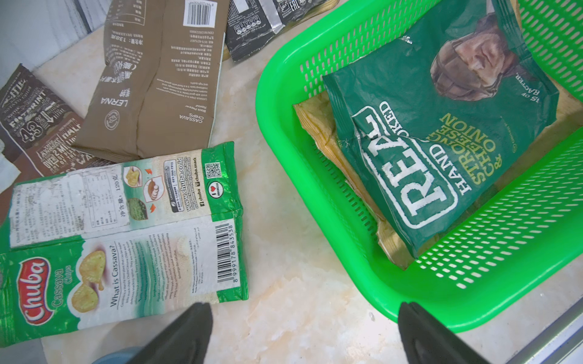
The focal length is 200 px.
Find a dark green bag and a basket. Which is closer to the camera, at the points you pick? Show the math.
Dark green bag: pixel (444, 104), depth ≈ 21.7 cm
Basket: pixel (511, 245), depth ≈ 16.6 cm
Depths: 16.6 < 21.7
Closer: basket
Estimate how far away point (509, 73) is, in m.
0.224
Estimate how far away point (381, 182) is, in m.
0.196
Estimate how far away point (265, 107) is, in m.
0.183
